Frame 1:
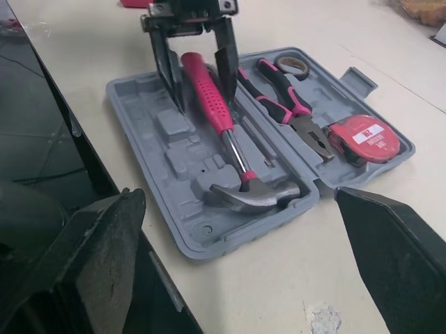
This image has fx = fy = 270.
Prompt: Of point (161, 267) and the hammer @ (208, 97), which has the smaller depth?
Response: point (161, 267)

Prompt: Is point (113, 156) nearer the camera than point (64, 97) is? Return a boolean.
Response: true

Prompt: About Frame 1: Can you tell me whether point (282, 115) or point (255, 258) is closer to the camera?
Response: point (255, 258)

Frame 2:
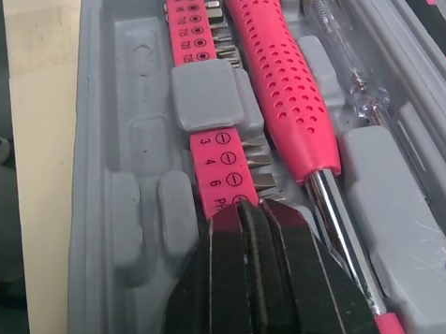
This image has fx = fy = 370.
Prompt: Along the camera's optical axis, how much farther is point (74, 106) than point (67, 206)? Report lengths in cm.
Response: 2.4cm

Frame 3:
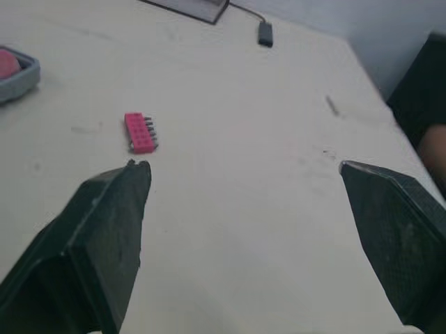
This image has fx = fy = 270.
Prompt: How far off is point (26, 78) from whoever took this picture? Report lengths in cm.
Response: 26.0cm

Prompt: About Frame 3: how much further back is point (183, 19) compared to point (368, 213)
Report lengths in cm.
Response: 50.2cm

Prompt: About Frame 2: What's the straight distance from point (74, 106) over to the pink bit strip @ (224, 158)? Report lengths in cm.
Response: 7.0cm

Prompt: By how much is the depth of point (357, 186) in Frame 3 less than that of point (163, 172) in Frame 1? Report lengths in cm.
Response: 13.3cm

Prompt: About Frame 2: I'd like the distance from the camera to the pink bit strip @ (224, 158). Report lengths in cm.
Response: 11.6cm

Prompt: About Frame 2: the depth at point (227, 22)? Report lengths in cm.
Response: 16.2cm

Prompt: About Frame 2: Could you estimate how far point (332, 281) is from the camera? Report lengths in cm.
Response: 6.5cm

